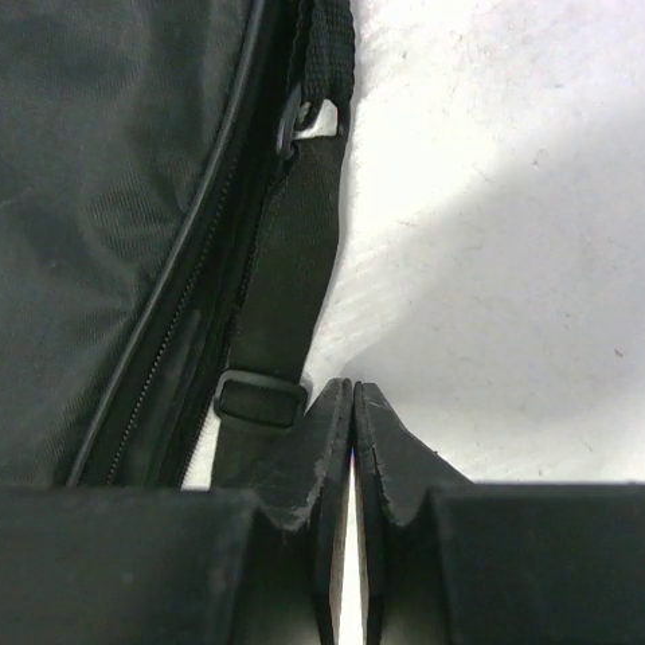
Relative to my fingers, the plastic buckle at pixel (261,382) is on my left.
Measured at the fingertips, my distance to the bag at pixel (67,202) is 0.08 meters.
Seen from the camera, the plastic buckle at pixel (261,382) lies at a depth of 0.15 meters.
